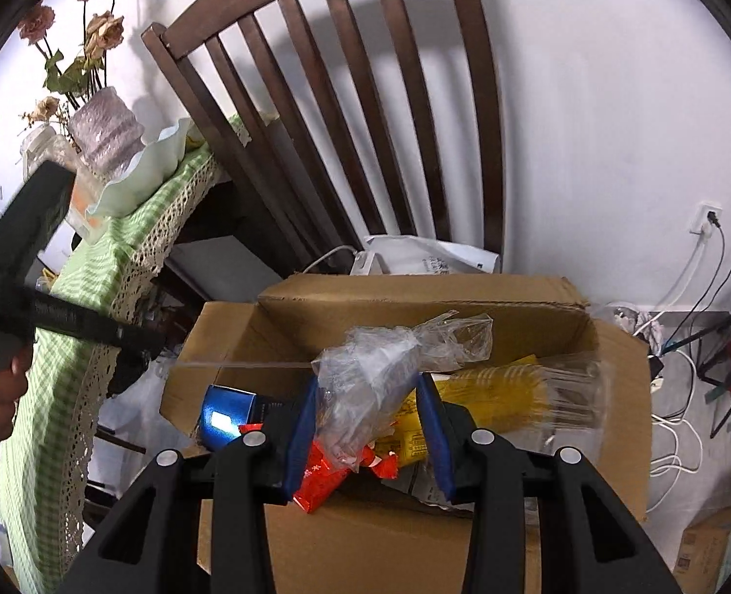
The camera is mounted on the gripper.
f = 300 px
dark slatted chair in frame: true
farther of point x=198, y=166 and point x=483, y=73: point x=198, y=166
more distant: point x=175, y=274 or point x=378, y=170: point x=175, y=274
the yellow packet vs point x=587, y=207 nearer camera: the yellow packet
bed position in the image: bed not visible
